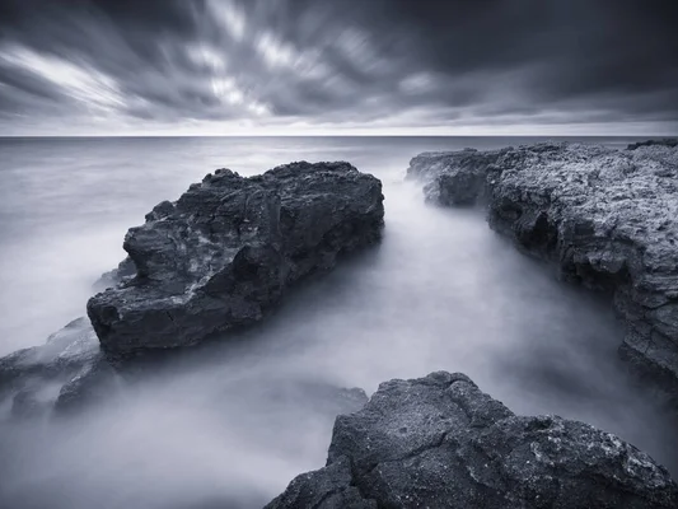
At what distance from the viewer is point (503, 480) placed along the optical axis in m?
3.77

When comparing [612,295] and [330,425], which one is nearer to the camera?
[330,425]

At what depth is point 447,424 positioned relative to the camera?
4615 mm

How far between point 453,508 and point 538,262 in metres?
9.89

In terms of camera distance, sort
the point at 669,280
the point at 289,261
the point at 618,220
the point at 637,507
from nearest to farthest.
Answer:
the point at 637,507, the point at 669,280, the point at 618,220, the point at 289,261

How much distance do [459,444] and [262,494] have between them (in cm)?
427

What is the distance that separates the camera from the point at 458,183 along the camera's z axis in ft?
58.3

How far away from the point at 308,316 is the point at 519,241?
766cm

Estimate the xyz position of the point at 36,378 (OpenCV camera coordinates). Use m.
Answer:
(-8.03, 3.28, 8.82)

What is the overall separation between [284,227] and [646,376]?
9.55 meters

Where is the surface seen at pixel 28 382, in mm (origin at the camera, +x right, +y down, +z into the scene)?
(-8190, 3362, 8773)

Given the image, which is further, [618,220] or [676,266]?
[618,220]

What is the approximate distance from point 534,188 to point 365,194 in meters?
5.59

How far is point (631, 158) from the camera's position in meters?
11.6

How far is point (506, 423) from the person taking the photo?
167 inches

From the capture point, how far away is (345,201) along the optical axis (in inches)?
477

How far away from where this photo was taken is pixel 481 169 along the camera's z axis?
697 inches

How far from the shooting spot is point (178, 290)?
334 inches

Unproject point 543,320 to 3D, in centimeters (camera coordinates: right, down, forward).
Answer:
(596, 191, 1013)

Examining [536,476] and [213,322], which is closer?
[536,476]

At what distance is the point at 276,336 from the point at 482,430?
22.9 ft

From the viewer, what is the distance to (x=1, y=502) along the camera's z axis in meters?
6.81

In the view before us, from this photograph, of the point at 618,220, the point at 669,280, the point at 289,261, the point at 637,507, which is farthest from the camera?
the point at 289,261
